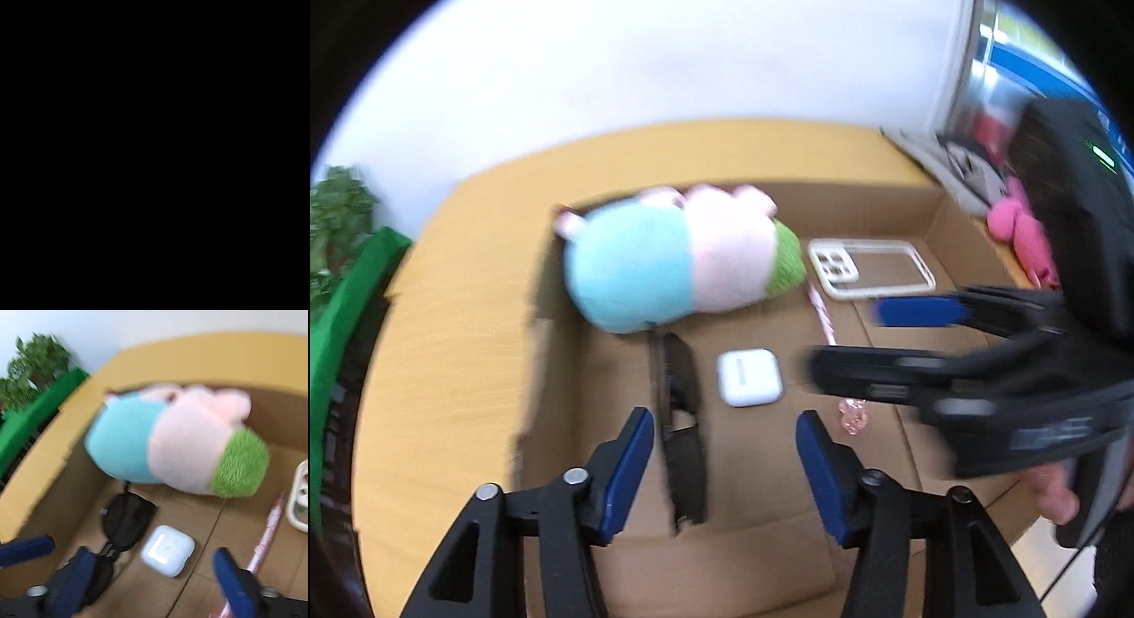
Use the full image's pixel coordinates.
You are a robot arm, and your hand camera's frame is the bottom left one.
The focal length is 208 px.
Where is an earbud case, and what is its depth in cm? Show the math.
Pixel: (167, 555)
Opposite edges: (155, 570), (179, 530)
Span in the image = √((179 − 155)² + (570 − 530)²) = 47 px
True span ≈ 4.3 cm
Distance = focal length × true span ÷ span in the image = 208 × 4.3 ÷ 47 = 19.0 cm
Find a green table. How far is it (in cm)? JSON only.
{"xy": [5, 442], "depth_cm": 79.4}
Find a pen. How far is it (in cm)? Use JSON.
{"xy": [268, 531], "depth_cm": 16.1}
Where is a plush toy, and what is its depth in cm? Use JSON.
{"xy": [175, 451], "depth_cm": 16.1}
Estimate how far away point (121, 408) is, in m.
0.190
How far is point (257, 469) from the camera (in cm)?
14.1
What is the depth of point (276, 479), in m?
0.184
